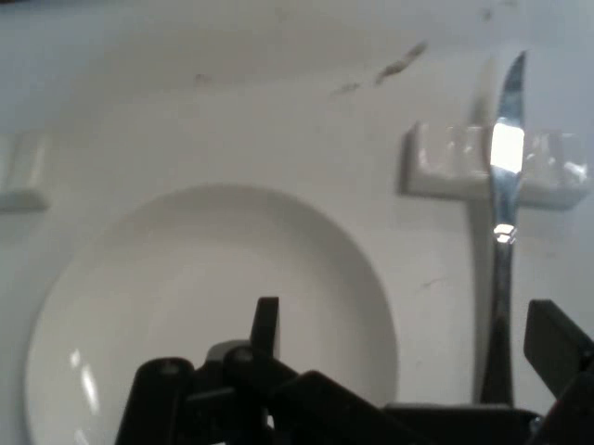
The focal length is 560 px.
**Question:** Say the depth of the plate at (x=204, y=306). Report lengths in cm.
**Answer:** 31.3 cm

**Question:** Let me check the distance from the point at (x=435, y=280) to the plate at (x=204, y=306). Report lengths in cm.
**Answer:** 13.4 cm

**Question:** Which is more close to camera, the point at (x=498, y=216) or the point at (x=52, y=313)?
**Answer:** The point at (x=52, y=313)

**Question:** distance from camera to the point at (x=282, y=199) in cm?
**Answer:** 31.1 cm

